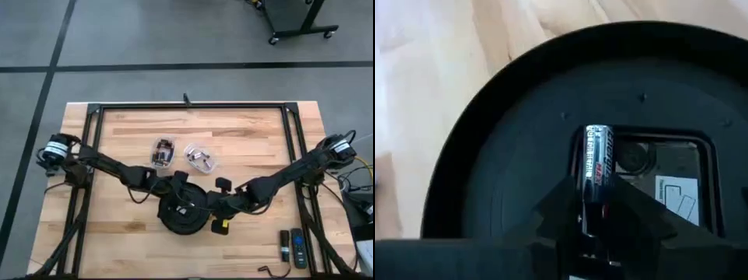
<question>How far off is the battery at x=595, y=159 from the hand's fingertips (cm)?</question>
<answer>It measures 1.7 centimeters.</answer>
